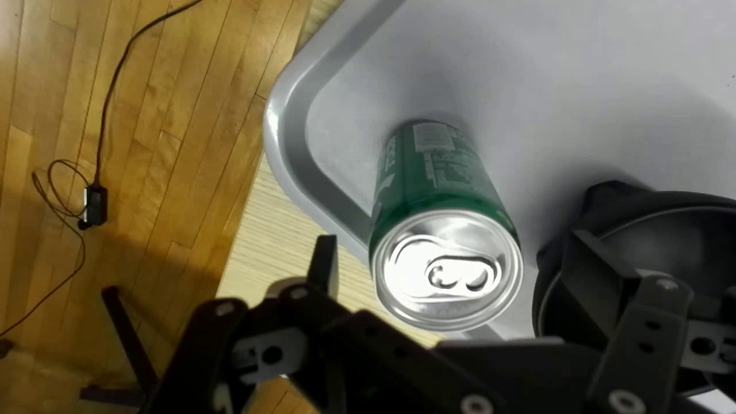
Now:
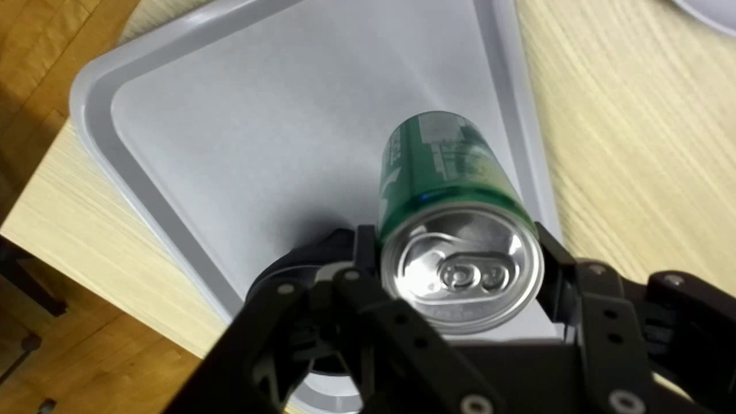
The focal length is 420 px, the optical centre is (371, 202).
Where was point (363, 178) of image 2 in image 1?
[659, 94]
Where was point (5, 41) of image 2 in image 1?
[119, 195]
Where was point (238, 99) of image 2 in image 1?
[464, 49]
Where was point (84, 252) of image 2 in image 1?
hidden
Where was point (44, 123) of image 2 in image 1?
[167, 258]
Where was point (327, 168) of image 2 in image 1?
[602, 100]
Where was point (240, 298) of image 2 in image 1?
[500, 336]
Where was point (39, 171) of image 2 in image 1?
[233, 251]
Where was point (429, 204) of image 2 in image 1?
moved
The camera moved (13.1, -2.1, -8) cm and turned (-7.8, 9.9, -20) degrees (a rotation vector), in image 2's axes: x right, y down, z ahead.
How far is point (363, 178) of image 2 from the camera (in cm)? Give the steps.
In image 1: (659, 94)
Lens distortion: small
Corrected for the turn = (659, 94) rotated by (7.8, -9.9, 20) degrees = (596, 133)
Parallax in x = 596 - 363 = 233 px
Pixels from centre = 596 - 371 = 225 px
Depth = (focal length * move right - pixels from centre * move ahead) / parallax = (420 * 13.1 - 225 * (-8)) / 233 = (5502 - (-1800)) / 233 = 7302 / 233 = 31.3 cm
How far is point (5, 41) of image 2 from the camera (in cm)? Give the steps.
In image 1: (119, 195)
Lens distortion: small
Corrected for the turn = (119, 195) rotated by (7.8, -9.9, 20) degrees = (32, 19)
Parallax in x = 32 - 5 = 27 px
Pixels from centre = 32 - 371 = -339 px
Depth = (focal length * move right - pixels from centre * move ahead) / parallax = (420 * 13.1 - (-339) * (-8)) / 27 = (5502 - 2712) / 27 = 2790 / 27 = 103.3 cm
